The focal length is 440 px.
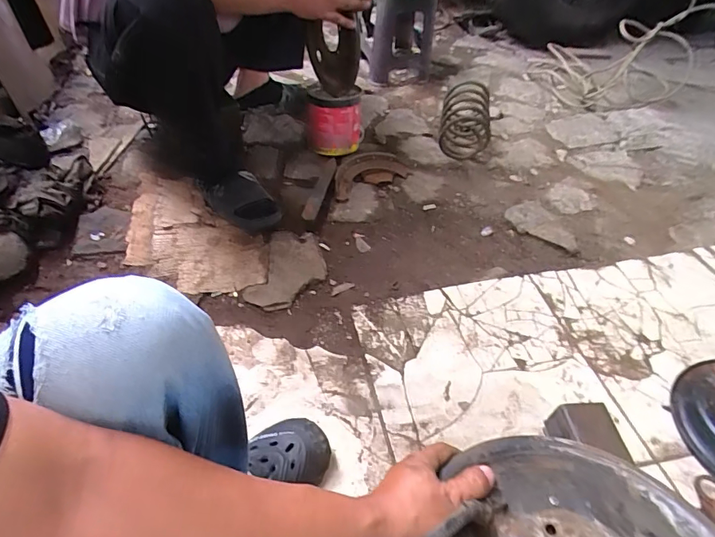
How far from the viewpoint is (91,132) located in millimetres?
1158

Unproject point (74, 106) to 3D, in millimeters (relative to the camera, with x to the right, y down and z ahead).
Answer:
(-824, -470, 1222)

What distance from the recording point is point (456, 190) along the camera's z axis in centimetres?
113.7

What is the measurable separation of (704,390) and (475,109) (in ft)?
2.656

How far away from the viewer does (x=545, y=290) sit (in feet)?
3.093

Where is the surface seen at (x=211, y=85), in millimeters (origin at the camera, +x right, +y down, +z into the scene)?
(-265, -330, 774)

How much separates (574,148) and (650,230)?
13.85 inches

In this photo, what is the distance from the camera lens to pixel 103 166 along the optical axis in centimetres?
108.0

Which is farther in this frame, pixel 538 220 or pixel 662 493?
pixel 538 220

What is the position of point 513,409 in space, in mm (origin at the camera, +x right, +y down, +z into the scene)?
(262, 238, 760)

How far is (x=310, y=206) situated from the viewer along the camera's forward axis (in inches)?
40.40

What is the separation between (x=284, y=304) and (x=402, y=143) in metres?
0.620

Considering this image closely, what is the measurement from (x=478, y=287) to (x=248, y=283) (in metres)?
0.480

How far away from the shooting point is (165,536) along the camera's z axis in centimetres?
24.5

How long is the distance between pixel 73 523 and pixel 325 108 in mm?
1017

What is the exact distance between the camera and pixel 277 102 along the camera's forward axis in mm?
1281

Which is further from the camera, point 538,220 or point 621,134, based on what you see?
point 621,134

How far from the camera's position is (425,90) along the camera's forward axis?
1.441m

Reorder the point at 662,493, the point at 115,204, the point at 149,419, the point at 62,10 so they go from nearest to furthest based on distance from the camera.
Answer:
the point at 149,419, the point at 662,493, the point at 62,10, the point at 115,204

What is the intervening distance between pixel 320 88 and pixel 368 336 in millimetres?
694

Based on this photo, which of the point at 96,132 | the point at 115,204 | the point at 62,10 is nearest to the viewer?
the point at 62,10

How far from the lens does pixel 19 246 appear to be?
0.802 m

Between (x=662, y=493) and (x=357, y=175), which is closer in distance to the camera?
(x=662, y=493)
